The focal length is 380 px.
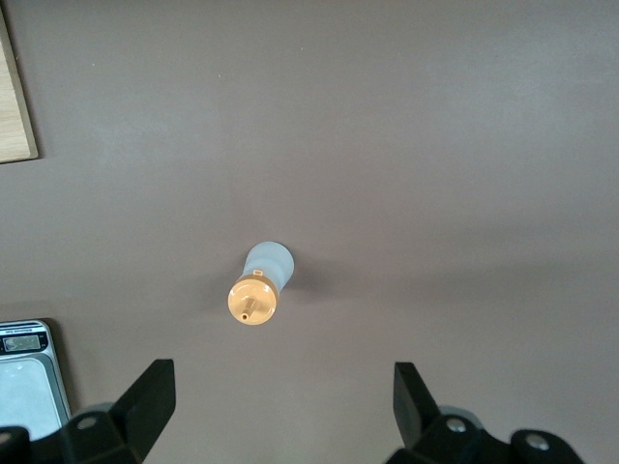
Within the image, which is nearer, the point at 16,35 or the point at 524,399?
the point at 16,35

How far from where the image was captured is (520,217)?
537 millimetres

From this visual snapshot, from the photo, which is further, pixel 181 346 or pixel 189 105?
pixel 181 346

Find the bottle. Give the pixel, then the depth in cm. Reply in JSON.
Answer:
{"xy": [259, 291], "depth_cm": 40.3}

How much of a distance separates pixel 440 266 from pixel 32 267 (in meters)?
0.621

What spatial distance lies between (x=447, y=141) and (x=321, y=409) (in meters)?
0.455

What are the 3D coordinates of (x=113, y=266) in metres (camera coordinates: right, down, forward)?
(-0.302, 0.050, 0.567)

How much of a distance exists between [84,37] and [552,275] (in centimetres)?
74.7

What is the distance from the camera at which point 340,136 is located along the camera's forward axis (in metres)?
0.522

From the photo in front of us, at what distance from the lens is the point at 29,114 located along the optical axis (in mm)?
528

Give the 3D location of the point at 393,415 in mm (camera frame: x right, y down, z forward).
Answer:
(131, 293, 600)

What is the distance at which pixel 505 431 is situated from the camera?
0.600m

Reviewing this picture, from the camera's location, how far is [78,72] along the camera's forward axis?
516 millimetres

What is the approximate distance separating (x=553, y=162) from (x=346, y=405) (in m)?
0.478

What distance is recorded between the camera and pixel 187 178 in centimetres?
53.9

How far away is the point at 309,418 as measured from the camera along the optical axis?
0.606m

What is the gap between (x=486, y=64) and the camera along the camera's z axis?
0.500 meters

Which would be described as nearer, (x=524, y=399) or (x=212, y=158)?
(x=212, y=158)
